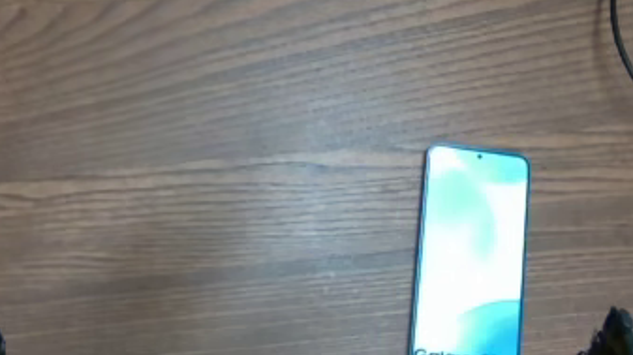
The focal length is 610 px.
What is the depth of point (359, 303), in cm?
41.5
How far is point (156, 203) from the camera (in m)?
0.41
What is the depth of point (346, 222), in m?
0.42
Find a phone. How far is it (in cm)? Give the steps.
Position in the image: (466, 322)
Edges: (418, 260), (523, 269)
Span in pixels = √((523 − 418)² + (269 − 260)²) = 105 px
Actual span ≈ 7.4 cm
Depth = focal length × actual span ÷ span in pixels = 610 × 7.4 ÷ 105 = 43.0 cm
